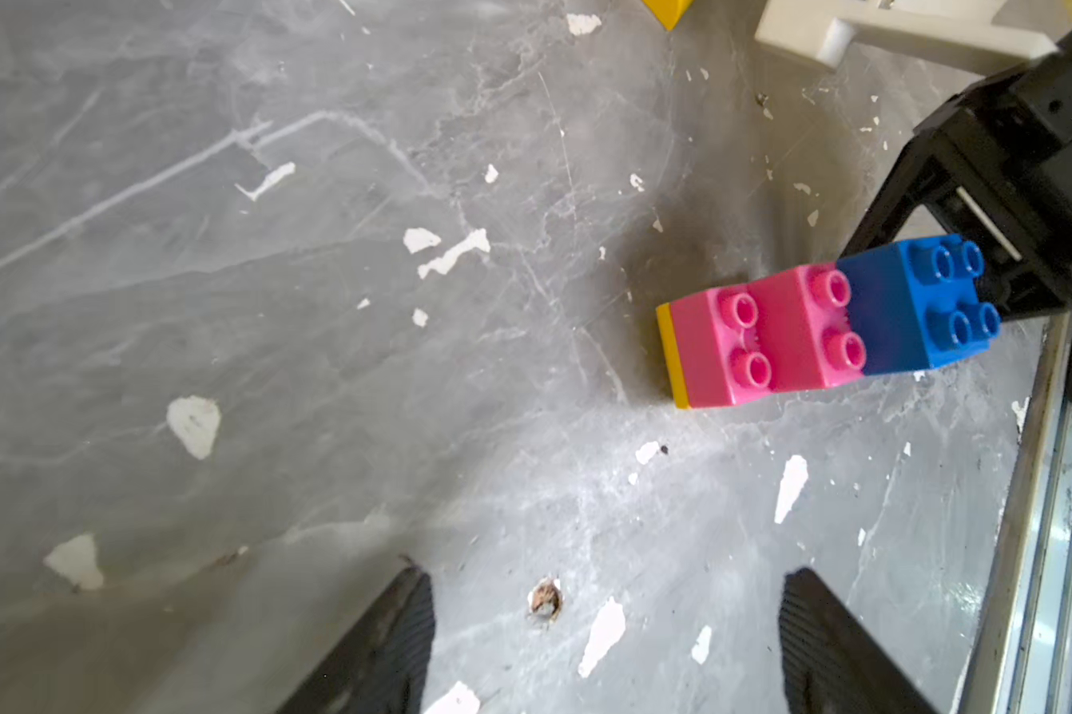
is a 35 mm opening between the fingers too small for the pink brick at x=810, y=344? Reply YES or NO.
NO.
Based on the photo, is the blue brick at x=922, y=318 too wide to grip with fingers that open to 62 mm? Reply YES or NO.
NO.
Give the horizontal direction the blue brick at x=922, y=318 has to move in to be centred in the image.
Left.
